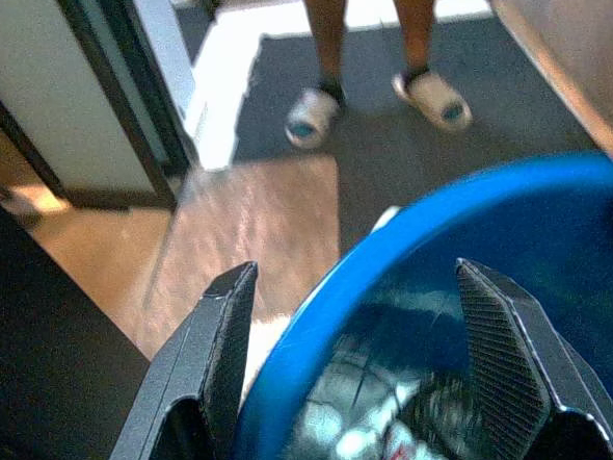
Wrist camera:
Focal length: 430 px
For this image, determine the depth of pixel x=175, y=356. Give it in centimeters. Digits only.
7.5

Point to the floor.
x=246, y=224

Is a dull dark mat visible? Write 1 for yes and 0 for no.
1

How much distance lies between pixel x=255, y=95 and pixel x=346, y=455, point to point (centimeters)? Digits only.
114.9

